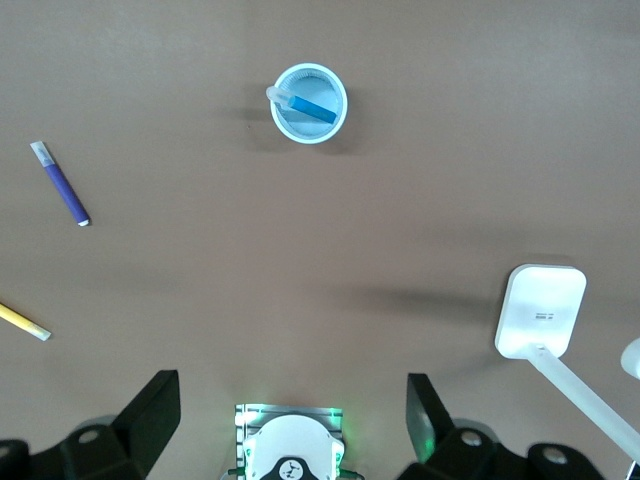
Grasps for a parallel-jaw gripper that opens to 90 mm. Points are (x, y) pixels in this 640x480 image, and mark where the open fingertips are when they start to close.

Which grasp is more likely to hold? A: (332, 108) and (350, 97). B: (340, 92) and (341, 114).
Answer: A

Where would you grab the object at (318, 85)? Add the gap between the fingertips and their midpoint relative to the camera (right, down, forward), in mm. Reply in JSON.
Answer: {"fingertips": [[269, 125], [326, 101]], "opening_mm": 77, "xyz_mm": [-31, -158, 478]}

